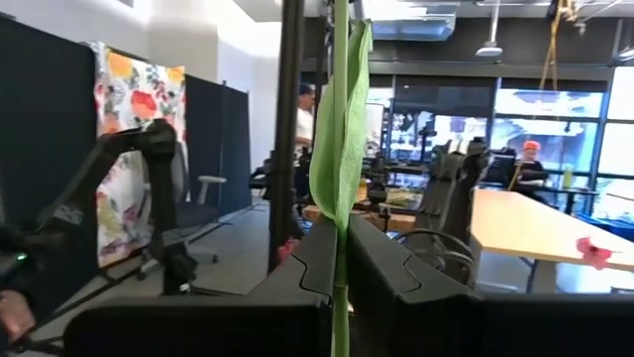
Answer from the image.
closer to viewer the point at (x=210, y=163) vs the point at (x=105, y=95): the point at (x=105, y=95)
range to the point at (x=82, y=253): 2.22 m
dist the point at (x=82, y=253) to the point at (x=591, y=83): 5.84 m
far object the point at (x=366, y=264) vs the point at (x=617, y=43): the point at (x=617, y=43)
